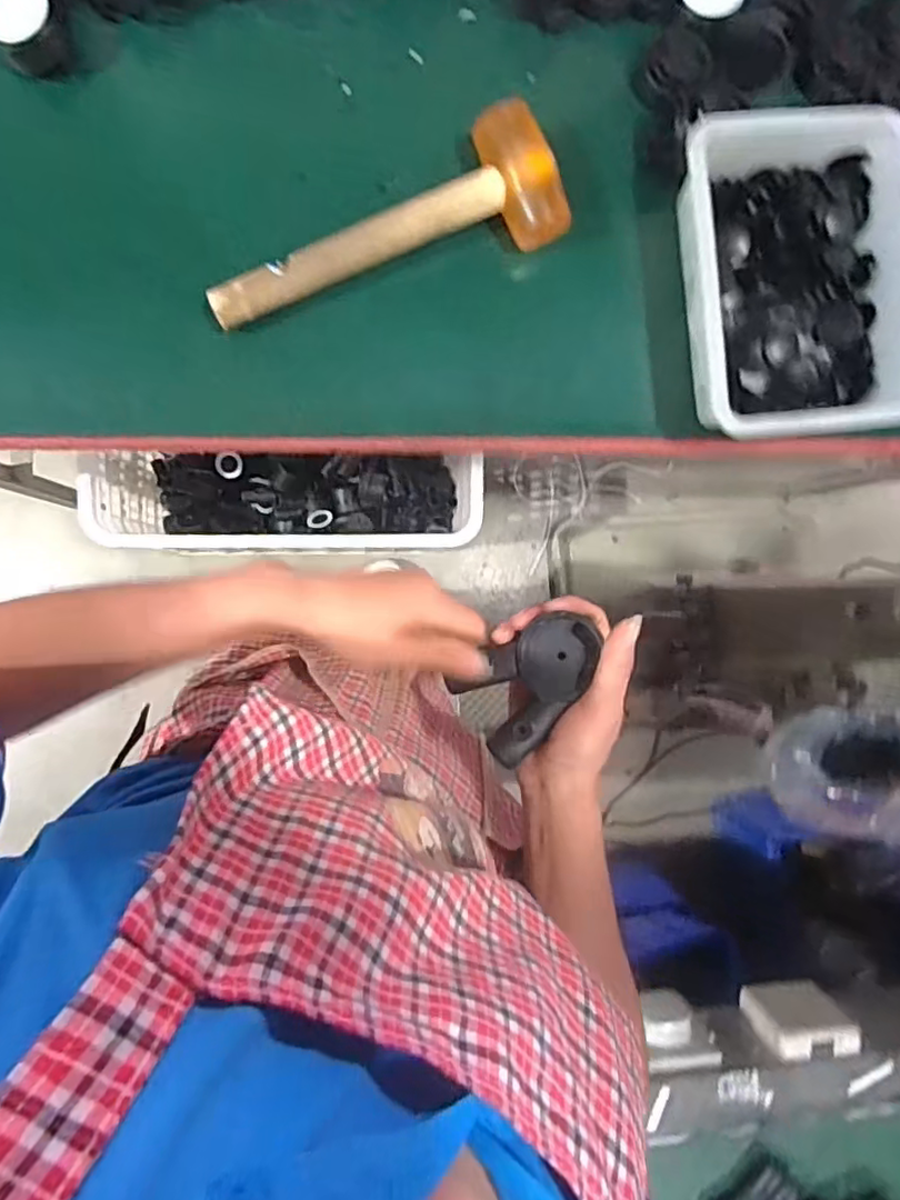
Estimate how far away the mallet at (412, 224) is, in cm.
49.8
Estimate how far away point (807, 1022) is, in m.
0.693
